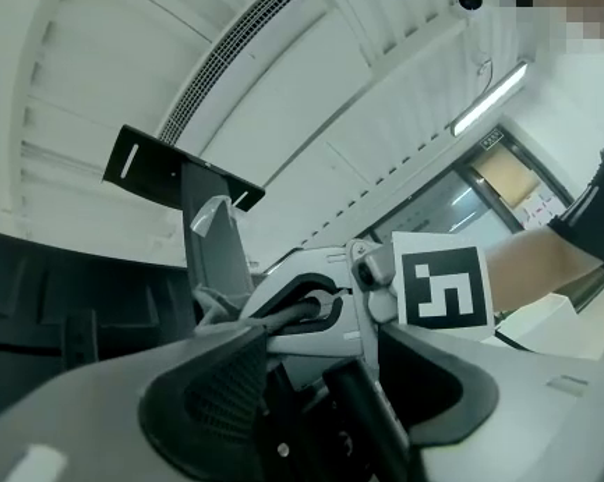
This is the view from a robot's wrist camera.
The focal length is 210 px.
The spot at column 389, row 66 lies at roughly 1.140 m from the camera.
Going straight from the spot at column 389, row 66 to the spot at column 483, row 57 covers 0.966 m.
The estimated depth of the spot at column 260, row 250 from the camera is 3.056 m.
The spot at column 440, row 219 lies at roughly 2.738 m from the camera.
Comparing the spot at column 260, row 364 with the spot at column 426, row 283, the nearer to the camera is the spot at column 260, row 364.
The estimated depth of the spot at column 469, row 119 from the camera is 1.442 m.
